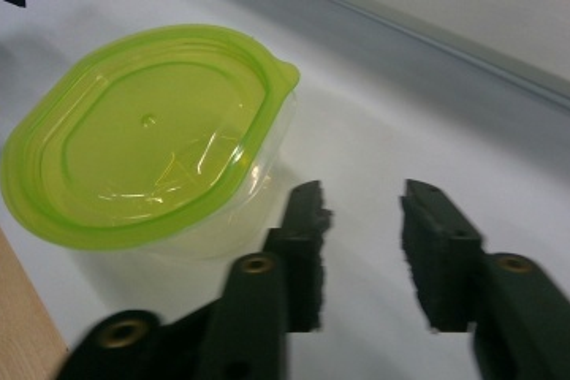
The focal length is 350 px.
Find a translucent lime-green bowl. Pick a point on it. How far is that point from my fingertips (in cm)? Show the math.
Where the fingertips would meet: pixel (360, 209), depth ~ 11.2 cm
Translucent lime-green bowl: pixel (132, 149), depth ~ 14.0 cm
Forward = object depth - fingertip depth = 14.0 - 11.2 = 2.8 cm
Right of the fingertips ~ -9.1 cm
Down from the fingertips ~ -2.3 cm
Straight-line distance = sqrt(forward**2 + right**2 + down**2) = sqrt(2.8**2 + (-9.1)**2 + (-2.3)**2) = 9.8 cm
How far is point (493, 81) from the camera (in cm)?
19.4
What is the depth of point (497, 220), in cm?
15.7
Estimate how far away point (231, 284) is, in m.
0.065
